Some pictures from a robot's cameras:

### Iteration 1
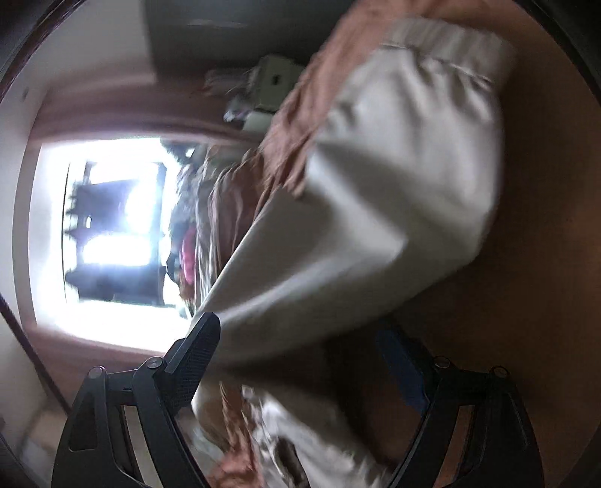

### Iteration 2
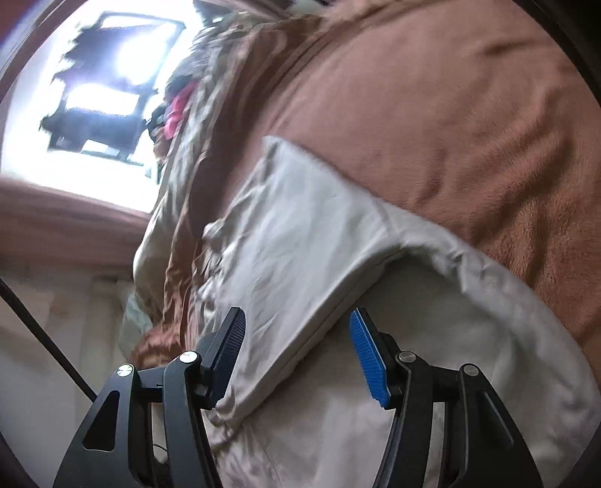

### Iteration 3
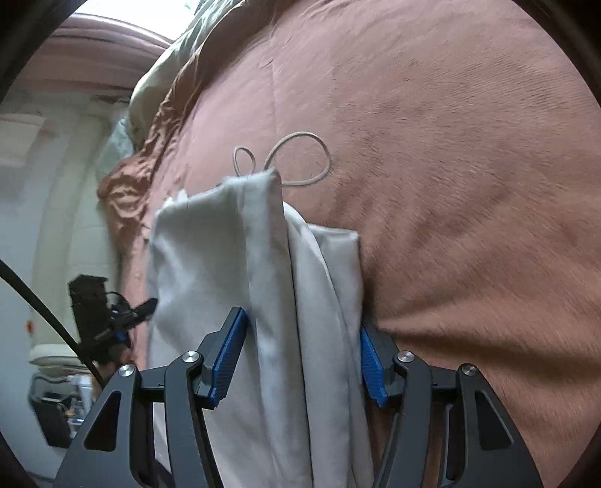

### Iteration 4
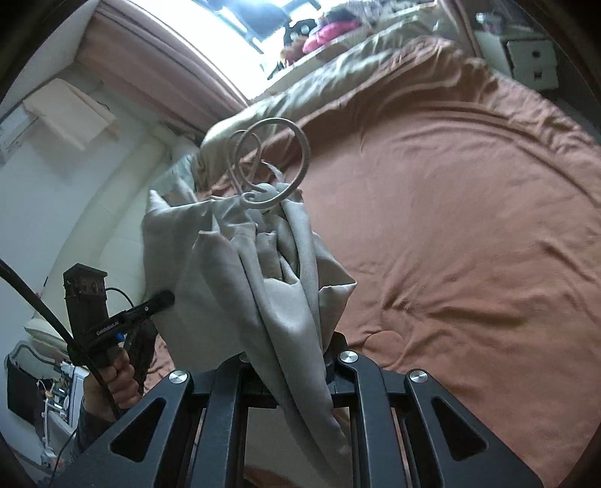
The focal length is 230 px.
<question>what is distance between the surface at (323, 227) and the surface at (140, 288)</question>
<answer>122.5 centimeters.</answer>
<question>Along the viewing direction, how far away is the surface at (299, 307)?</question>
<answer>8.5 centimeters.</answer>
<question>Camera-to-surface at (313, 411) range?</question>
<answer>6.8 centimeters.</answer>
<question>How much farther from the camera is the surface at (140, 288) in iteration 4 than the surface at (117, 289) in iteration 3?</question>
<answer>16.1 centimeters.</answer>
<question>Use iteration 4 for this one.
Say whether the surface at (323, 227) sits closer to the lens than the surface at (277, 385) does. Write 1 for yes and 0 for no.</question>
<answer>0</answer>
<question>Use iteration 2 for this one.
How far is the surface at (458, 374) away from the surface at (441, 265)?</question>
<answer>5.1 centimeters.</answer>
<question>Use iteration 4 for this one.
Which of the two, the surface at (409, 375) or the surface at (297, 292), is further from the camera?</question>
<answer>The surface at (297, 292).</answer>
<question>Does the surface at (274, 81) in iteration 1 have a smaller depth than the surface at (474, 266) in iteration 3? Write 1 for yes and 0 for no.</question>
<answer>0</answer>
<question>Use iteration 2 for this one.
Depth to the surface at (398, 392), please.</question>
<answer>6.0 centimeters.</answer>
